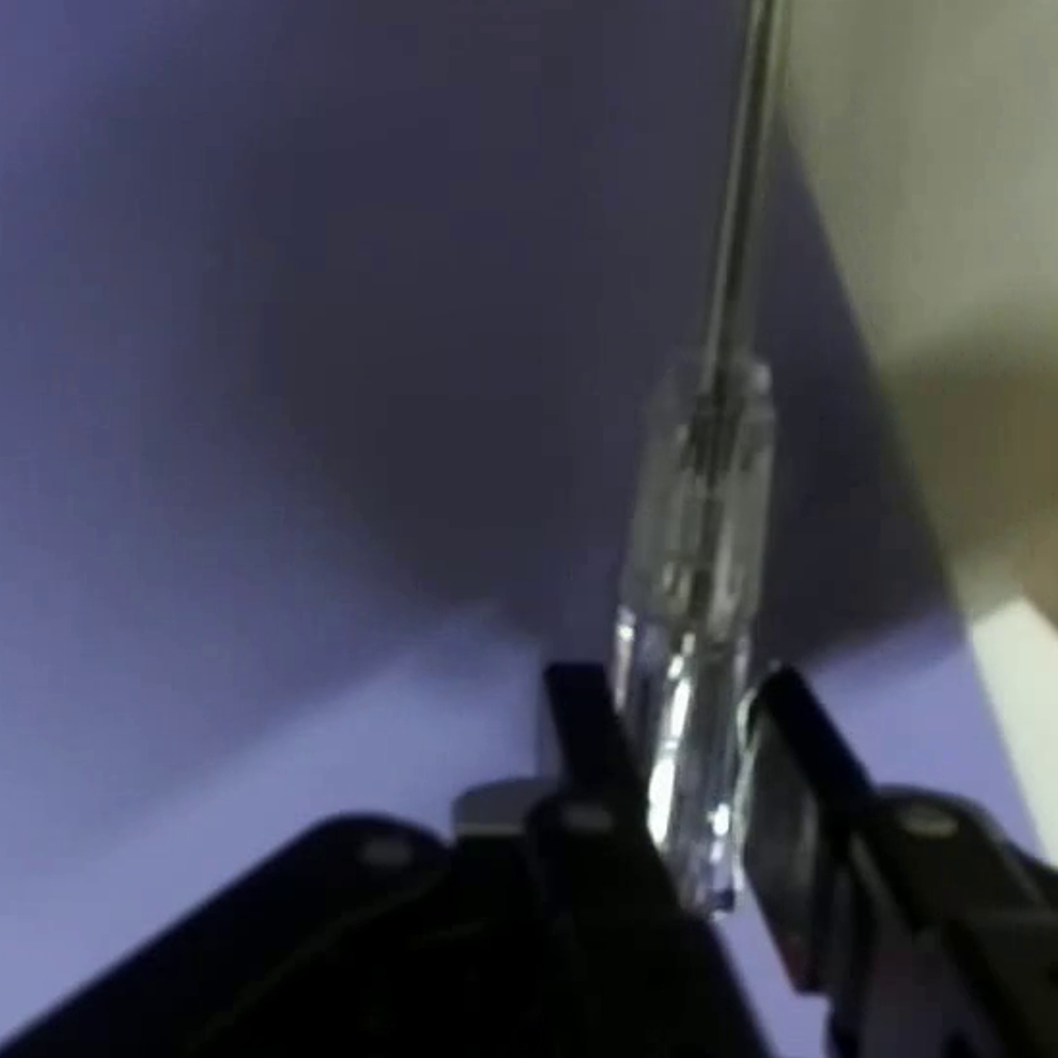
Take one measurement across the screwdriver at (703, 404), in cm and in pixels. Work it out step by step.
Actual size ≈ 1.3 cm
Endpoints: (661, 401), (776, 411)
Apparent size = √((776 - 661)² + (411 - 401)²) = 115 px
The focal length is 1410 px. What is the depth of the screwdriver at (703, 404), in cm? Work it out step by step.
Distance from the camera = focal length · actual size / apparent size = 1410 · 1.3 / 115 = 15.9 cm
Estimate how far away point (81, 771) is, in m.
0.179
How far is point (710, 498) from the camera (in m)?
0.160
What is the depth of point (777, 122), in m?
0.154
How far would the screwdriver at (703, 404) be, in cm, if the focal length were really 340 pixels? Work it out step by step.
Distance from the camera = focal length · actual size / apparent size = 340 · 1.3 / 115 = 3.8 cm
